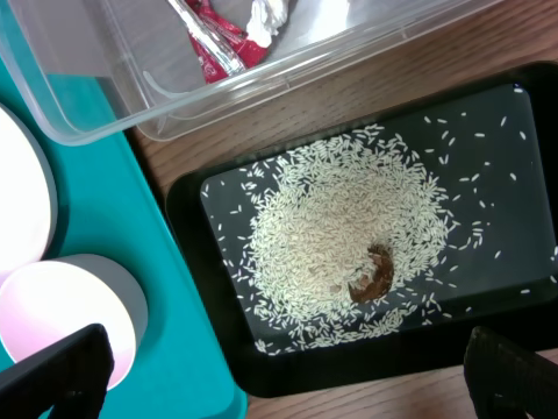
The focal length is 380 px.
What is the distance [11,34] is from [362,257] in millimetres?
253

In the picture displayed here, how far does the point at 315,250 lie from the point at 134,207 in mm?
154

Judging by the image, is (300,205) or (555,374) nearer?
(555,374)

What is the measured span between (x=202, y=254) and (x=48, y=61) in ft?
0.535

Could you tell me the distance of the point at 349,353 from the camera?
312mm

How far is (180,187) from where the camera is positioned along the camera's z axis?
0.910 feet

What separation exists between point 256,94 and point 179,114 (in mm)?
61

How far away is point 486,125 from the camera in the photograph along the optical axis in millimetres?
256

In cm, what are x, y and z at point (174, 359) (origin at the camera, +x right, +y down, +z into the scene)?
(-9.6, 13.8, 35.0)

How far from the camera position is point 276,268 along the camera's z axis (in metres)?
0.308

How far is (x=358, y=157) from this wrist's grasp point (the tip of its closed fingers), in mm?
202

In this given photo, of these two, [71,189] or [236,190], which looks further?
[71,189]

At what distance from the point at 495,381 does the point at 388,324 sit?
0.776 feet

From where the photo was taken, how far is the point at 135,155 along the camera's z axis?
30.6cm

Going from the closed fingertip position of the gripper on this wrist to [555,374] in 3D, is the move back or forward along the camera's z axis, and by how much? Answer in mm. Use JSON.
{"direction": "back", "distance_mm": 28}

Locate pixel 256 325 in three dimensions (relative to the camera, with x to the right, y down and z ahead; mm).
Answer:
(-19, 100, 327)

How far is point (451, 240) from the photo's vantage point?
0.920 feet

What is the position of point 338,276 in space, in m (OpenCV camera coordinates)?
(0.047, 0.052, 0.295)

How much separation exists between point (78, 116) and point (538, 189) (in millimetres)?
306

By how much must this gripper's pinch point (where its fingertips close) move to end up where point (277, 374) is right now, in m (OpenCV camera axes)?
(-0.003, 0.104, 0.223)

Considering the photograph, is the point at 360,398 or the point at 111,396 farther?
the point at 111,396

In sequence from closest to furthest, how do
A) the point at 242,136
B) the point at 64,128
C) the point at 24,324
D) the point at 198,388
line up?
the point at 64,128, the point at 242,136, the point at 24,324, the point at 198,388

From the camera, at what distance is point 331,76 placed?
0.267 metres

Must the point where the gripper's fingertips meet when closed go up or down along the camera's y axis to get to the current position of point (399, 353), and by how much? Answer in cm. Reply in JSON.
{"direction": "down", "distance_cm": 7.9}

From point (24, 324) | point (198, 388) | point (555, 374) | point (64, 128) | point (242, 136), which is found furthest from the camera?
point (198, 388)

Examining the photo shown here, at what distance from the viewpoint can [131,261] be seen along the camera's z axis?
1.080 ft

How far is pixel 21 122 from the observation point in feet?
0.980
